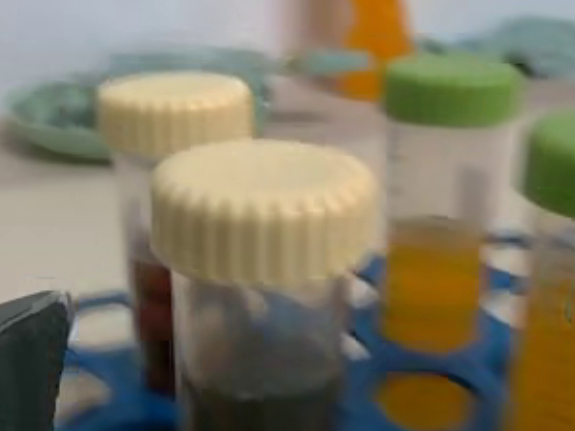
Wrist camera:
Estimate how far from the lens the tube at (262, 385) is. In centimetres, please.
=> It's 12.6cm away.
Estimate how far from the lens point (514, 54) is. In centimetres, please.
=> It's 74.9cm away.
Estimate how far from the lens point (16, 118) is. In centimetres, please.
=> It's 54.0cm away.
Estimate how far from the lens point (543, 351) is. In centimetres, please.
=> It's 15.5cm away.
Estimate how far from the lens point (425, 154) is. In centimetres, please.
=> It's 20.4cm away.
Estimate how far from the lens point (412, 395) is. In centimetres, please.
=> It's 20.0cm away.
